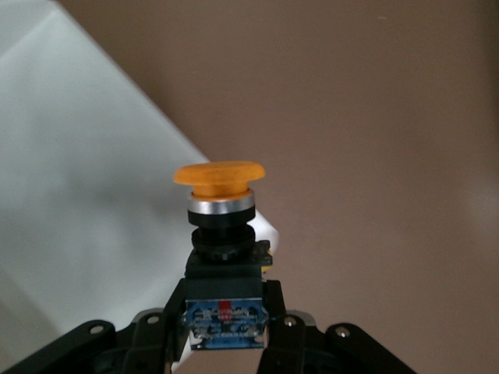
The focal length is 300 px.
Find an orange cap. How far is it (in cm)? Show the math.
Pixel: (224, 179)
Edge pixels: (174, 179), (256, 179)
Apparent size = 256 - 174 = 82 px
Actual size ~ 3.7 cm
Distance = focal length * actual size / apparent size = 300 * 3.7 / 82 = 13.5 cm
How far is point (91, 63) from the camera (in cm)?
23.4
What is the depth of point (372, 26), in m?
0.387
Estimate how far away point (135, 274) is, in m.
0.247
